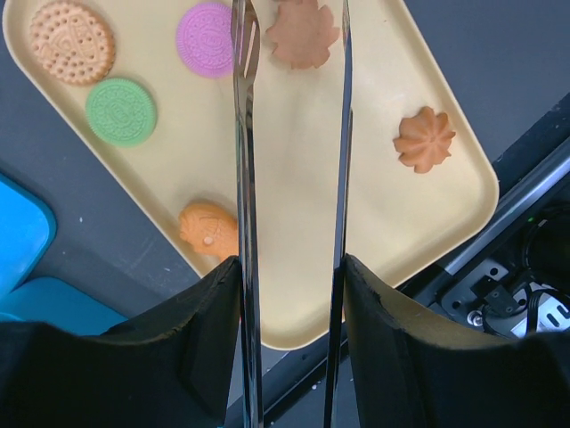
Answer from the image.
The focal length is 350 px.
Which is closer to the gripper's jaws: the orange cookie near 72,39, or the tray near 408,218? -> the tray
